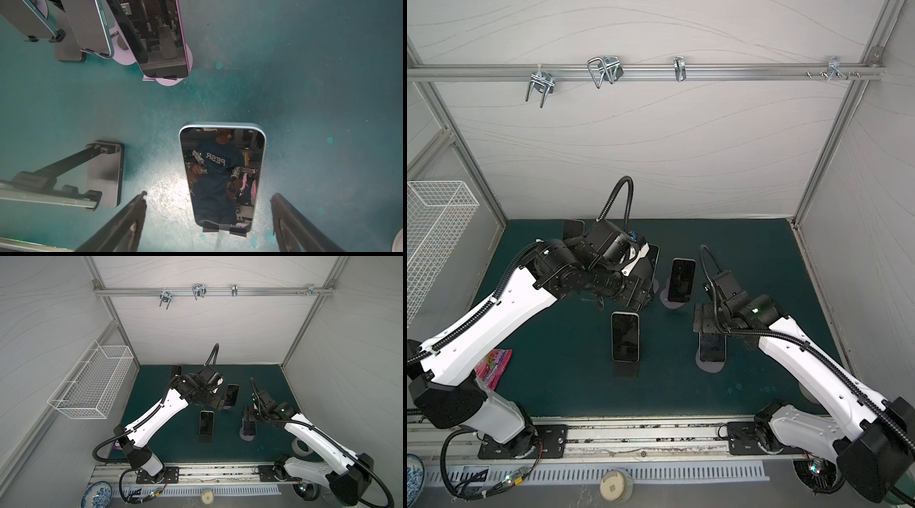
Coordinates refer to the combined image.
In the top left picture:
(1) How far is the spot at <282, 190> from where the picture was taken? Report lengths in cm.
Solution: 22.7
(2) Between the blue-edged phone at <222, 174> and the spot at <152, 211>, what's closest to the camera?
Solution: blue-edged phone at <222, 174>
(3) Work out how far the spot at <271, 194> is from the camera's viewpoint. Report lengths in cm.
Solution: 23.0
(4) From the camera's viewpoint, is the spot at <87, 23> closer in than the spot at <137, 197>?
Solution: No.
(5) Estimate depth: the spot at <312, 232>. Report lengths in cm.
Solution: 6.3
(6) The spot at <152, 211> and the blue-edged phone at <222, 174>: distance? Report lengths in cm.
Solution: 20.7
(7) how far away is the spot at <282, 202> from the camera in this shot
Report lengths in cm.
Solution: 8.2
